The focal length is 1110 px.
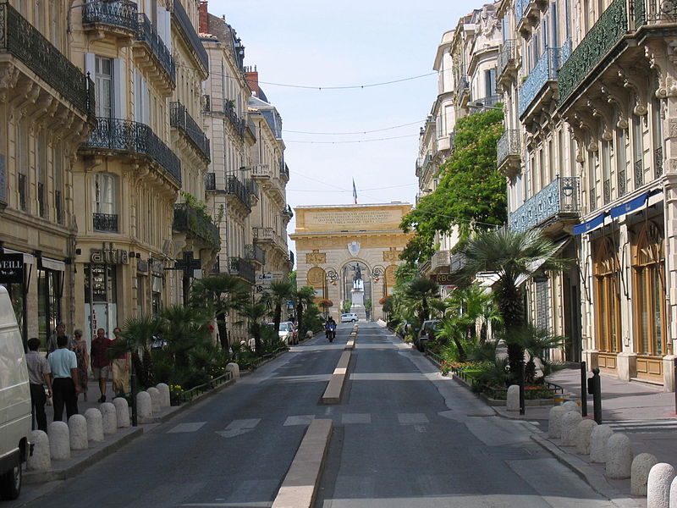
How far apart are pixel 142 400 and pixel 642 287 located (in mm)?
12112

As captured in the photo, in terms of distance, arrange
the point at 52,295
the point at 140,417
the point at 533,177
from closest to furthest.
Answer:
the point at 140,417, the point at 52,295, the point at 533,177

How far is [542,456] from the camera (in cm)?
1431

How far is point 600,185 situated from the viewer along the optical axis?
29016 millimetres

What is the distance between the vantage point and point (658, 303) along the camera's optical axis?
80.0ft

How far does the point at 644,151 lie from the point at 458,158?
28.2 m

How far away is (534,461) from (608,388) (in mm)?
11200

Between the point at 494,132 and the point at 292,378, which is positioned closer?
the point at 292,378

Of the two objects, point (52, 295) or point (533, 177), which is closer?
point (52, 295)

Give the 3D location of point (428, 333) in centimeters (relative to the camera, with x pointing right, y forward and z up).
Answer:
(393, 4850, -345)

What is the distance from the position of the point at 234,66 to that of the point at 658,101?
4665 centimetres

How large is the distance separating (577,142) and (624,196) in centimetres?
538

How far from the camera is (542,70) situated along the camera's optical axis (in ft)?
111

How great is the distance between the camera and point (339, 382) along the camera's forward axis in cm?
2681

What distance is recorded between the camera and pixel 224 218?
60.7 metres

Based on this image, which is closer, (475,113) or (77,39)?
(77,39)

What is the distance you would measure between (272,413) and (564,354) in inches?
624

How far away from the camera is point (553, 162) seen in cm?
3534

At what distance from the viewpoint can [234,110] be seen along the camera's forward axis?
221 ft

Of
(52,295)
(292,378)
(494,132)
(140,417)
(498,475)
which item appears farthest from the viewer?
(494,132)

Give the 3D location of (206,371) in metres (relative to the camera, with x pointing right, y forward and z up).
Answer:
(-3.32, 28.11, -2.96)

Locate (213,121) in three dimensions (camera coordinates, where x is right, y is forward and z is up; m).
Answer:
(-6.78, 60.47, 7.20)

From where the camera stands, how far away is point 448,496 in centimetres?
1145
